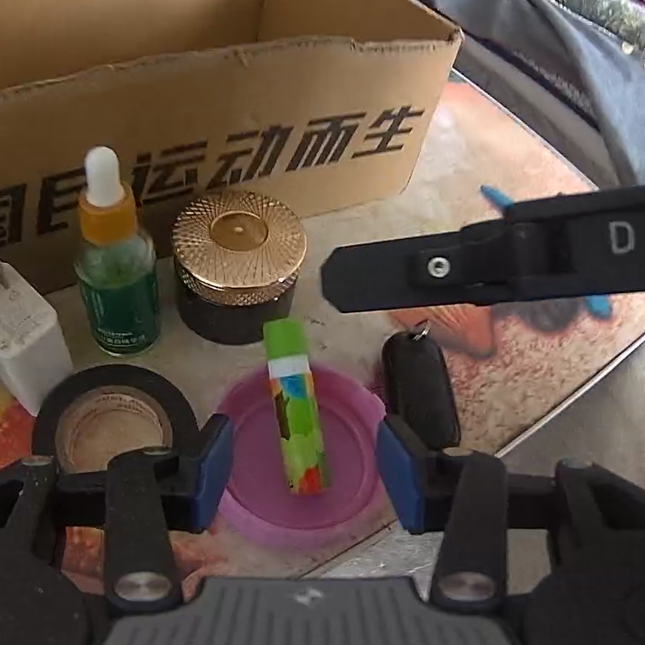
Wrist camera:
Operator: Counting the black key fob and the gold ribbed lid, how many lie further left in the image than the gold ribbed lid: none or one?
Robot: None.
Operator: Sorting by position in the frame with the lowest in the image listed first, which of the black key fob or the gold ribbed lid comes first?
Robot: The black key fob.
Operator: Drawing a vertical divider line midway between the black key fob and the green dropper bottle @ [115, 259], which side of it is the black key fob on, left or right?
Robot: Right.
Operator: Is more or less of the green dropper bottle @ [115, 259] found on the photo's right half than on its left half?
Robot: Less.
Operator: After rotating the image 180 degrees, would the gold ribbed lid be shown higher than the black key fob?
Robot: No.
